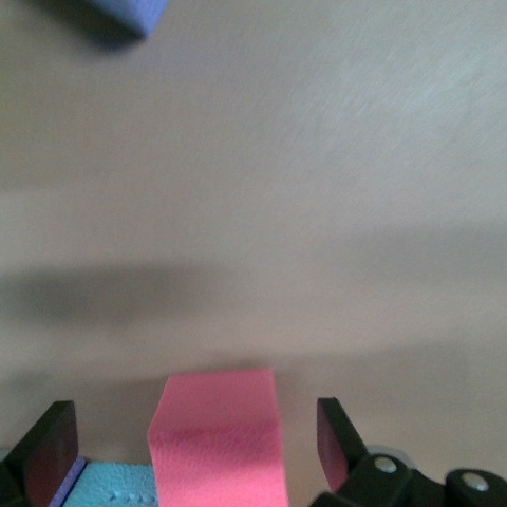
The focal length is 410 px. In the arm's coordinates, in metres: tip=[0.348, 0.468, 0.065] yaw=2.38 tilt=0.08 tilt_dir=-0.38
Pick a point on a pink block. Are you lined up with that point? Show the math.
Pink block: pixel (214, 433)
Spot straight below the gripper: (214, 344)
Gap right in the image ≈ 0.005 m
Gap up in the image ≈ -0.020 m
Image right, in the arm's axes = (cos(yaw), sin(yaw)) = (cos(2.38), sin(2.38)) = (-0.724, 0.690)
Image up, in the arm's axes = (-sin(yaw), cos(yaw)) = (-0.690, -0.724)
Move = gap right × image right + gap up × image up = 0.005 × (-0.724, 0.690) + (-0.020) × (-0.690, -0.724) = (0.010, 0.018) m
Target = tip + move = (0.348, 0.468) + (0.010, 0.018) = (0.358, 0.486) m
Distance to move = √(0.010² + 0.018²) = 0.021 m
Lined up (within 0.02 m)? 0.021 ≥ 0.02, so no
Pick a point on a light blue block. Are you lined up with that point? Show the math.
Light blue block: pixel (107, 485)
Spot straight below the gripper: (214, 344)
Gap right in the image ≈ -0.061 m
Gap up in the image ≈ -0.078 m
Image right, in the arm's axes = (cos(yaw), sin(yaw)) = (cos(2.38), sin(2.38)) = (-0.724, 0.690)
Image up, in the arm's axes = (-sin(yaw), cos(yaw)) = (-0.690, -0.724)
Move = gap right × image right + gap up × image up = -0.061 × (-0.724, 0.690) + (-0.078) × (-0.690, -0.724) = (0.098, 0.014) m
Target = tip + move = (0.348, 0.468) + (0.098, 0.014) = (0.446, 0.482) m
Distance to move = √(0.098² + 0.014²) = 0.099 m
Lined up (within 0.02 m)? 0.099 ≥ 0.02, so no
